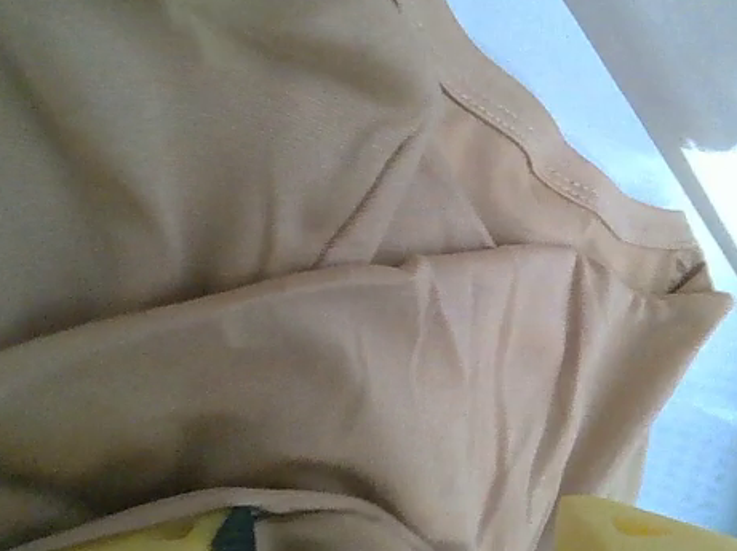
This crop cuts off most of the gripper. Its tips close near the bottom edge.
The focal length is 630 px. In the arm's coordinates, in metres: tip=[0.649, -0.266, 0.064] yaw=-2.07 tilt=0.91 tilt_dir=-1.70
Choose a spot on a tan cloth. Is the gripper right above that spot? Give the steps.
Tan cloth: pixel (229, 227)
Where the gripper would land: (312, 489)
Offset right in the image ≈ -0.009 m
Offset up in the image ≈ 0.045 m
Image right, in the arm's axes = (cos(yaw), sin(yaw)) = (cos(-2.07), sin(-2.07)) = (-0.479, -0.878)
Image up, in the arm's axes = (-sin(yaw), cos(yaw)) = (0.878, -0.479)
Move = offset right · image right + offset up · image up = -0.009 · (-0.479, -0.878) + 0.045 · (0.878, -0.479) = (0.044, -0.014) m
Target = tip + move = (0.649, -0.266) + (0.044, -0.014) = (0.693, -0.280) m
Length of the move = √(0.044² + (-0.014)²) = 0.046 m
Lined up (within 0.02 m)? 0.046 ≥ 0.02, so no
